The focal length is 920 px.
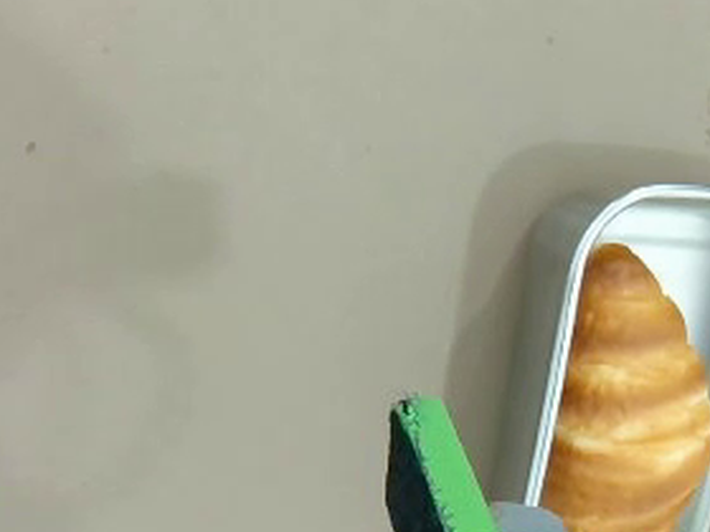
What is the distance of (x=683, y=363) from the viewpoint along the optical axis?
1.006ft

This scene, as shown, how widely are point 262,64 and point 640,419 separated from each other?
0.570ft

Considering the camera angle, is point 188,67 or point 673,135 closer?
point 188,67

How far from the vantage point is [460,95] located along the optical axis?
1.030 ft

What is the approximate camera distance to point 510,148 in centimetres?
32.2

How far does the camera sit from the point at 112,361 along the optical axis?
309 millimetres

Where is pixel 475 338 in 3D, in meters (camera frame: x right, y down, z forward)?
(0.044, 0.026, 0.334)

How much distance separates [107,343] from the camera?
30.8 centimetres

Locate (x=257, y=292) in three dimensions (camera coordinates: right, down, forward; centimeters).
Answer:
(-3.3, 0.9, 31.4)

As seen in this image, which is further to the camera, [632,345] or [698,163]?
[698,163]

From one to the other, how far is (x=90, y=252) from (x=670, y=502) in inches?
8.69

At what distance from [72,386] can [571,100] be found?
0.670 feet

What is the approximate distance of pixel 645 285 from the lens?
1.012ft

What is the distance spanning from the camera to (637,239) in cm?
33.8

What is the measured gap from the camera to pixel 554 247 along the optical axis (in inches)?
12.27

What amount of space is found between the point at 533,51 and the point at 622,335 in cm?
10.3

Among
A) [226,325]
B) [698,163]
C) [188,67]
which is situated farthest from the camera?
[698,163]

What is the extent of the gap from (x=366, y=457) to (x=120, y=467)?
9.0 cm

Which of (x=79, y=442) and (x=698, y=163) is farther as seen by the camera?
(x=698, y=163)

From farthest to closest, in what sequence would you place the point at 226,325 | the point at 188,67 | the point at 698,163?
1. the point at 698,163
2. the point at 226,325
3. the point at 188,67

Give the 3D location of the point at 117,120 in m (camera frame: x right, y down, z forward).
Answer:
(-0.077, -0.048, 0.292)

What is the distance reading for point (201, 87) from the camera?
29.6 centimetres

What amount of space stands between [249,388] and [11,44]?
14.4cm
